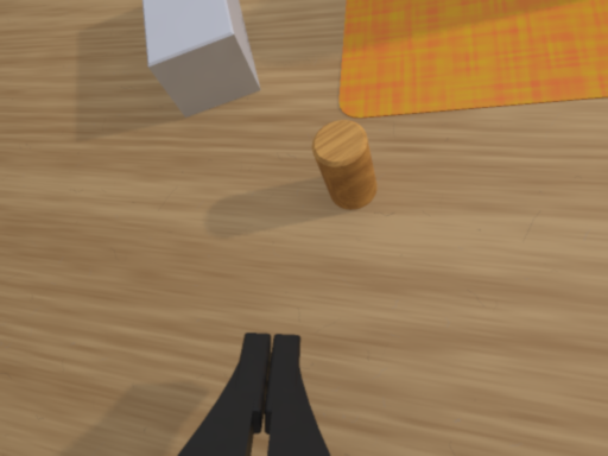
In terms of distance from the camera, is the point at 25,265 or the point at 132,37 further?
the point at 132,37

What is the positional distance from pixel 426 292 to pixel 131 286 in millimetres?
135

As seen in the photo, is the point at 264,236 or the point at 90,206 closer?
the point at 264,236

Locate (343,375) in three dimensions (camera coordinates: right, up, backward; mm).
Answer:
(15, -57, -178)

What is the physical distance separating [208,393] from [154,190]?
0.356ft

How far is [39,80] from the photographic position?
0.306m

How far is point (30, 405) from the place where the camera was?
206 millimetres

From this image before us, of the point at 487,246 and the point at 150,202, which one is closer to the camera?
the point at 487,246

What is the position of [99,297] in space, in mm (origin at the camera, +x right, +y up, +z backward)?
(-98, -33, -221)

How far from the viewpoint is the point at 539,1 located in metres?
0.231

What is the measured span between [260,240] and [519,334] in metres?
0.113

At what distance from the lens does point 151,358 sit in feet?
0.660

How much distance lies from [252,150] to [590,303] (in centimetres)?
16.2

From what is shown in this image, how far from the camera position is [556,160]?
0.637 ft

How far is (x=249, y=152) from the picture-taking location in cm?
23.6

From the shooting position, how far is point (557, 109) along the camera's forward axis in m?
0.204

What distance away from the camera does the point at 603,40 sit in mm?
212
